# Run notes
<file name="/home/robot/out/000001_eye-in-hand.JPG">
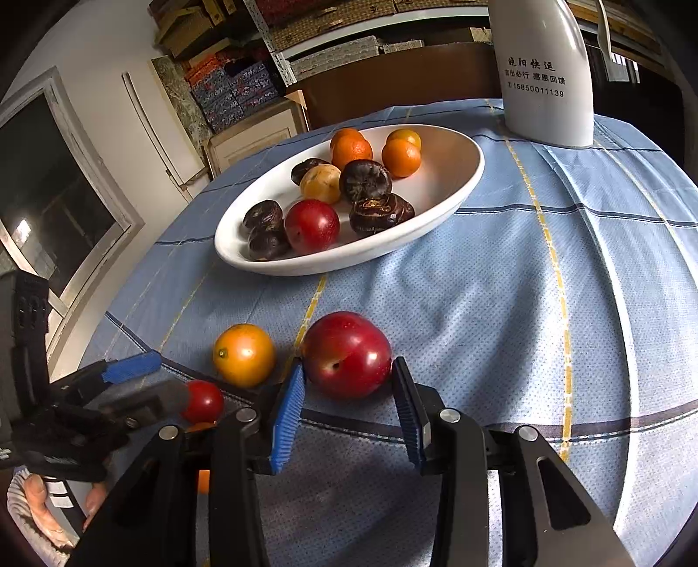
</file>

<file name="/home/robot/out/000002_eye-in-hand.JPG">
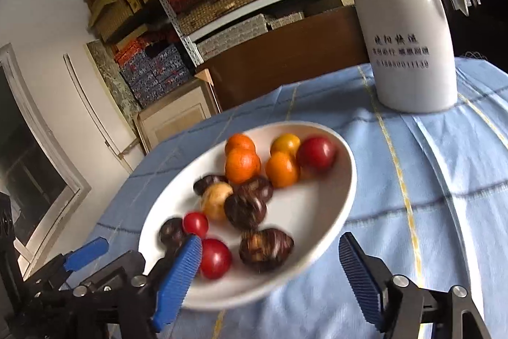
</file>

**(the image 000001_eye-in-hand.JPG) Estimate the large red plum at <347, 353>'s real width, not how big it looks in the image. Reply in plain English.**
Approximately 41 millimeters.

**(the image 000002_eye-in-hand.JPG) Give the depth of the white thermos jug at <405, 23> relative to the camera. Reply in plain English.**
Estimated at 188 millimeters.

